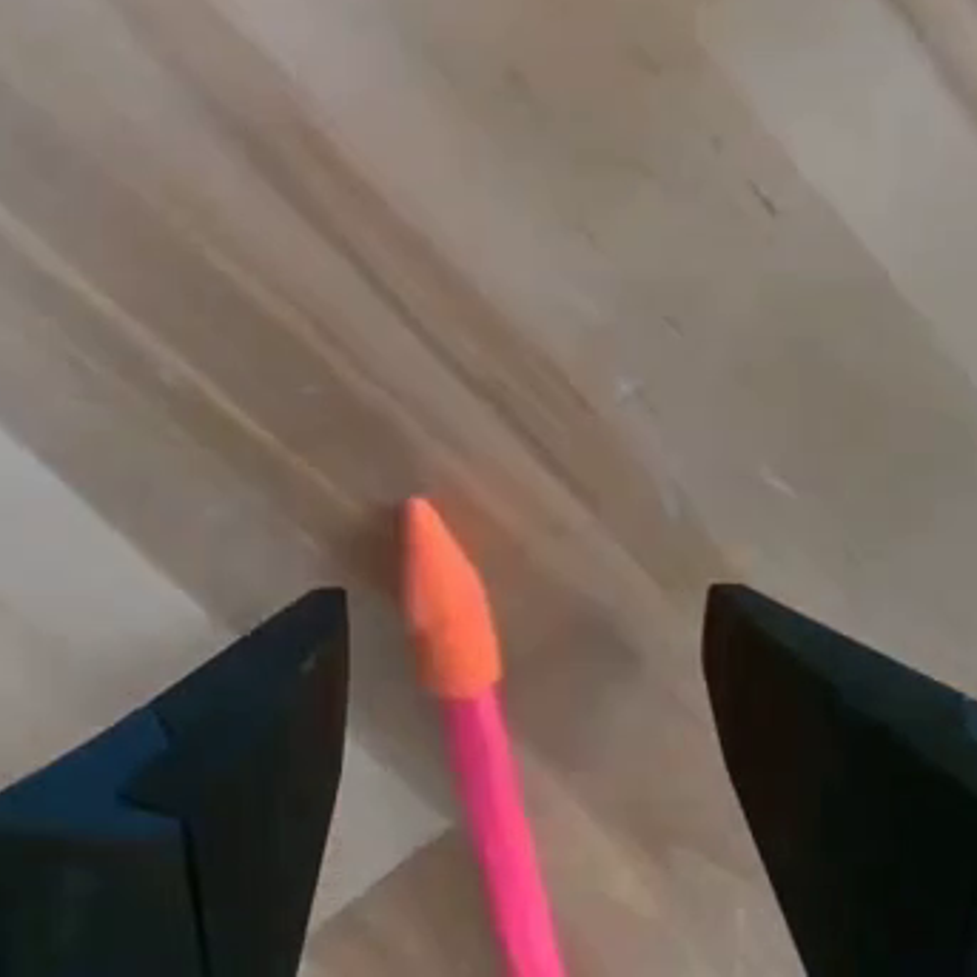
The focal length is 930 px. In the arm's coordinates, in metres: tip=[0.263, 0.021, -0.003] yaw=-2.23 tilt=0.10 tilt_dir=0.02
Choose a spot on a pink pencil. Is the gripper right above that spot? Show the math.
Pink pencil: at (477, 719)
Going straight down, the gripper lands at: (540, 592)
Error right in the picture ≈ -0.007 m
Error up in the picture ≈ -0.017 m
Picture right, in the arm's axes = (cos(yaw), sin(yaw)) = (cos(-2.23), sin(-2.23)) = (-0.612, -0.790)
Picture up, in the arm's axes = (-sin(yaw), cos(yaw)) = (0.790, -0.612)
Move = error right × picture right + error up × picture up = -0.007 × (-0.612, -0.790) + (-0.017) × (0.790, -0.612) = (-0.009, 0.016) m
Target = tip + move = (0.263, 0.021) + (-0.009, 0.016) = (0.254, 0.037) m
Length of the move = √((-0.009)² + 0.016²) = 0.018 m
Lined up (within 0.02 m)? 0.018 < 0.02, so yes
